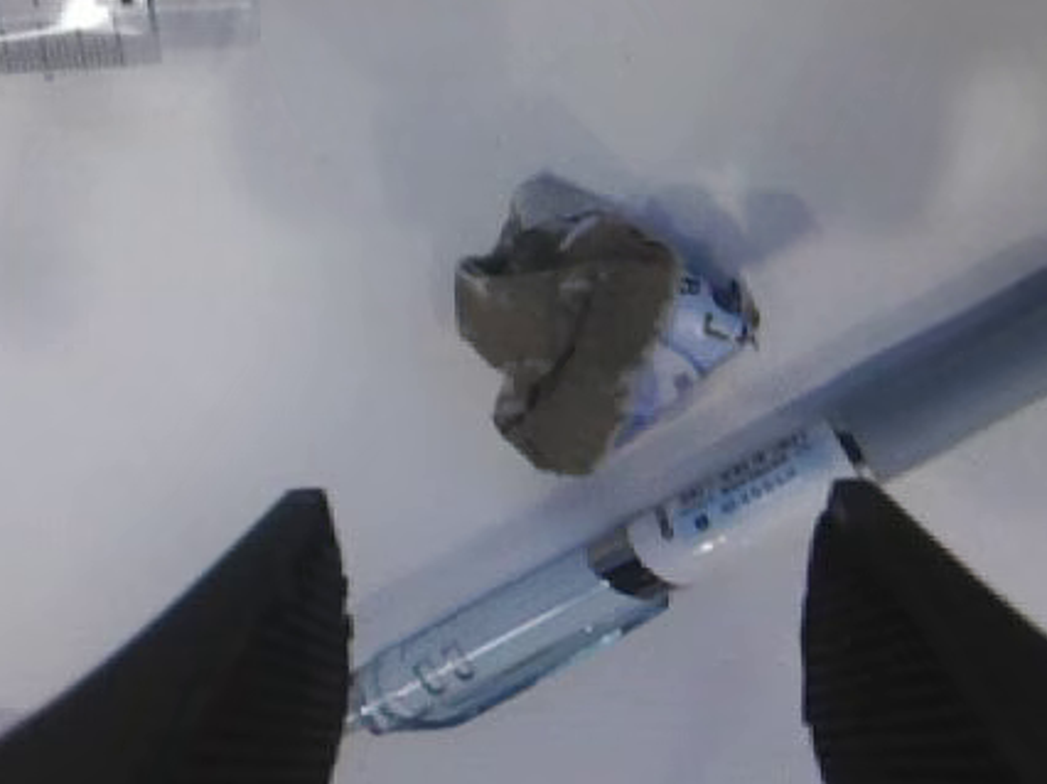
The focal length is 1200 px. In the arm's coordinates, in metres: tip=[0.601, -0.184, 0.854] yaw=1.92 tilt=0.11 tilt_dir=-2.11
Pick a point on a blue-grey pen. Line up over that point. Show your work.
Blue-grey pen: pixel (775, 478)
Going straight down, the gripper lands at: (582, 374)
Offset right in the image ≈ 0.028 m
Offset up in the image ≈ -0.021 m
Image right, in the arm's axes = (cos(yaw), sin(yaw)) = (cos(1.92), sin(1.92)) = (-0.342, 0.940)
Image up, in the arm's axes = (-sin(yaw), cos(yaw)) = (-0.940, -0.342)
Move = offset right * image right + offset up * image up = 0.028 * (-0.342, 0.940) + (-0.021) * (-0.940, -0.342) = (0.010, 0.034) m
Target = tip + move = (0.601, -0.184) + (0.010, 0.034) = (0.611, -0.150) m
Distance to move = sqrt(0.010^2 + 0.034^2) = 0.035 m
Lined up already (within 0.02 m)? 0.035 >= 0.02, so no
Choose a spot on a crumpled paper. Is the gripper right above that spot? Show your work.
Crumpled paper: pixel (581, 335)
Going straight down, the gripper lands at: (582, 374)
Offset right in the image ≈ 0.000 m
Offset up in the image ≈ 0.005 m
Image right, in the arm's axes = (cos(yaw), sin(yaw)) = (cos(1.92), sin(1.92)) = (-0.342, 0.940)
Image up, in the arm's axes = (-sin(yaw), cos(yaw)) = (-0.940, -0.342)
Move = offset right * image right + offset up * image up = 0.000 * (-0.342, 0.940) + 0.005 * (-0.940, -0.342) = (-0.005, -0.002) m
Target = tip + move = (0.601, -0.184) + (-0.005, -0.002) = (0.596, -0.186) m
Distance to move = sqrt((-0.005)^2 + (-0.002)^2) = 0.005 m
Lined up (within 0.02 m)? 0.005 < 0.02, so yes
